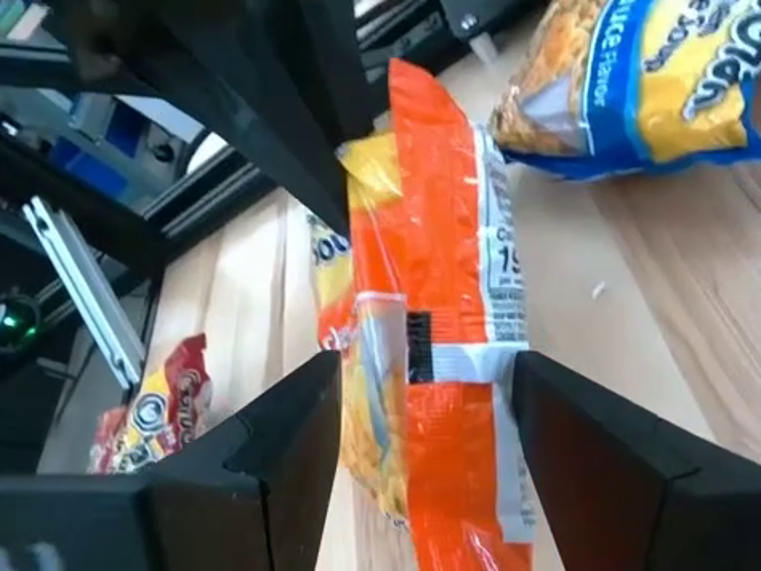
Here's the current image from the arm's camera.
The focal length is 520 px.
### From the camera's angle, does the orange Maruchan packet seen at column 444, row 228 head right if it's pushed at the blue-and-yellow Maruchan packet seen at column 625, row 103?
Yes.

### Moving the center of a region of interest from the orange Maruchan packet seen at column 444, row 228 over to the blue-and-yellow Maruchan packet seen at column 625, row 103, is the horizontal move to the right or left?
Right.

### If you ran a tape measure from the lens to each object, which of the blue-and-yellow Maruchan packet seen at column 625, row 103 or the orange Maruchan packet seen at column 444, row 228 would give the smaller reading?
The orange Maruchan packet.

